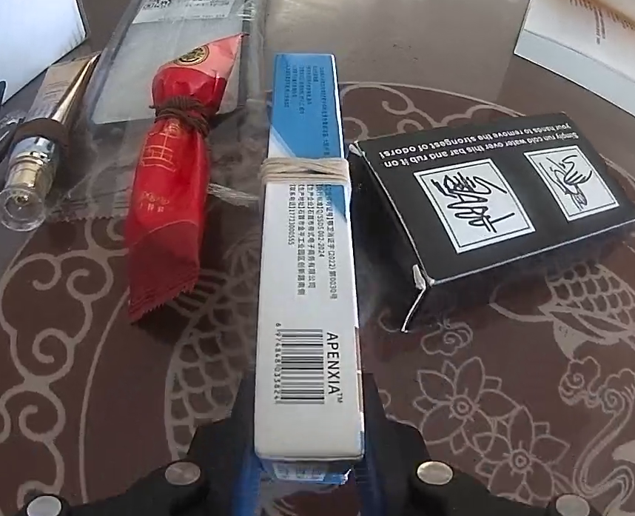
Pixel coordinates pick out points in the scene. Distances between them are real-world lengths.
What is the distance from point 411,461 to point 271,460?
29 millimetres

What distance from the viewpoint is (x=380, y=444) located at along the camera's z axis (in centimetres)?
8.7

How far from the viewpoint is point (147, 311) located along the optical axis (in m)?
0.137

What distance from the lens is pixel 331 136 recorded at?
13.1 cm

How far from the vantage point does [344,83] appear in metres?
0.218

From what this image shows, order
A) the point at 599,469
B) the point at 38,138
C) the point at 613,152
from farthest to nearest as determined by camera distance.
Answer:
1. the point at 613,152
2. the point at 38,138
3. the point at 599,469

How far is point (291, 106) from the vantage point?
0.451 ft

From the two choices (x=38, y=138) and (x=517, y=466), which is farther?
(x=38, y=138)

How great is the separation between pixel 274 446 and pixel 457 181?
0.097 m

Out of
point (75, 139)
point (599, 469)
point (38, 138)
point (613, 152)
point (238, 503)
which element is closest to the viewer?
point (238, 503)

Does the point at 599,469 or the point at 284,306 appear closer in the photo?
the point at 284,306

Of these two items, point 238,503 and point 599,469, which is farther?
point 599,469

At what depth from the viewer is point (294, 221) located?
11.4cm

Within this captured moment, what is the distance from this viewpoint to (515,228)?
132 mm

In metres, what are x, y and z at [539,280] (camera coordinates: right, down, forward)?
(0.087, 0.008, 0.163)

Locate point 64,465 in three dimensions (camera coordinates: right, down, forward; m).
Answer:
(-0.079, 0.065, 0.117)

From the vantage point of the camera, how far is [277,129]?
0.132 metres

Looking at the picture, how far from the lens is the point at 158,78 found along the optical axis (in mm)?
163

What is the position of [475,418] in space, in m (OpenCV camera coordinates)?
(0.051, 0.051, 0.134)

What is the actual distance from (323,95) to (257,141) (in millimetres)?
53

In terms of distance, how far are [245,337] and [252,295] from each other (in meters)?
0.016

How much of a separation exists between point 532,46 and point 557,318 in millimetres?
185
